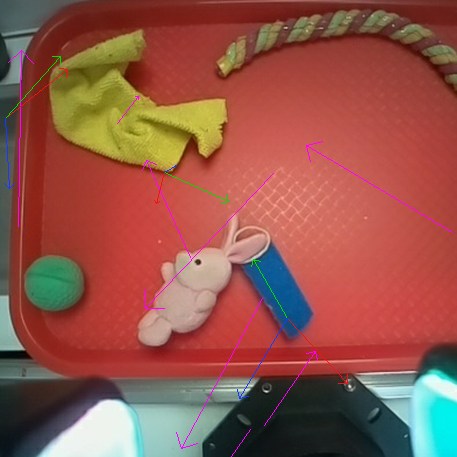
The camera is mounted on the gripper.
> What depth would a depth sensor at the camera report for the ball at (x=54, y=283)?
250 mm, roughly.
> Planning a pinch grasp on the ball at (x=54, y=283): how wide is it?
Looks like 38 mm.
